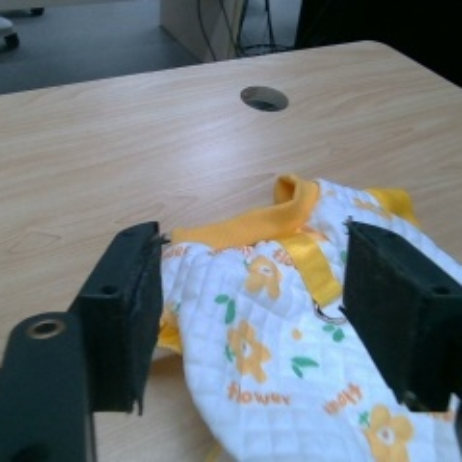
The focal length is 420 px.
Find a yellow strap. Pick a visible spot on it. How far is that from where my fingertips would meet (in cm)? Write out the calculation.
Where the fingertips would meet: at (245, 258), depth ≈ 11.4 cm
Yellow strap: at (301, 247), depth ≈ 24.7 cm
Ahead = object depth - fingertip depth = 24.7 - 11.4 = 13.3 cm
Right of the fingertips ≈ 4.4 cm
Down from the fingertips ≈ 0.2 cm
Straight-line distance = √(ahead² + right² + down²) = √(13.3² + 4.4² + 0.2²) = 14.0 cm
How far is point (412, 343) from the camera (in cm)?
7.1
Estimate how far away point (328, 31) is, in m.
1.280
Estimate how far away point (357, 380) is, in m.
0.202
